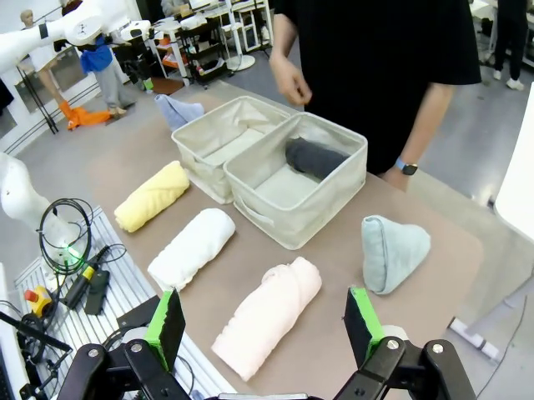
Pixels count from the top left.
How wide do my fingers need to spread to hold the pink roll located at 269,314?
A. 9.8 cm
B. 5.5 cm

A

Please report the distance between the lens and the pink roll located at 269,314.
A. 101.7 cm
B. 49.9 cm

B

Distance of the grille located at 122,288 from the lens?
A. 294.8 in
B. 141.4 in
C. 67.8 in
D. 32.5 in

D

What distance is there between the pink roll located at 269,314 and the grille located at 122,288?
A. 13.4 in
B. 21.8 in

B

